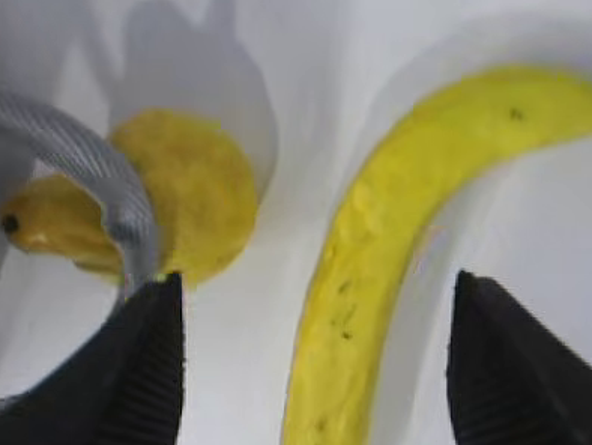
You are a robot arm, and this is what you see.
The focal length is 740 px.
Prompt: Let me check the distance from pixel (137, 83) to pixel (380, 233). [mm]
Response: Roughly 149 mm.

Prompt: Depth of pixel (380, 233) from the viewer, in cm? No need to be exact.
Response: Estimated at 28 cm.

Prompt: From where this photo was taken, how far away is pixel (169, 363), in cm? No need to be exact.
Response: 11 cm.

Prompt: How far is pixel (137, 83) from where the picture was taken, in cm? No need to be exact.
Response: Around 35 cm.

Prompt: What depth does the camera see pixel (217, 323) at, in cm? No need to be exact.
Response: Looks like 34 cm.

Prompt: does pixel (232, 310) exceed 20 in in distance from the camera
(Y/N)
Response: N

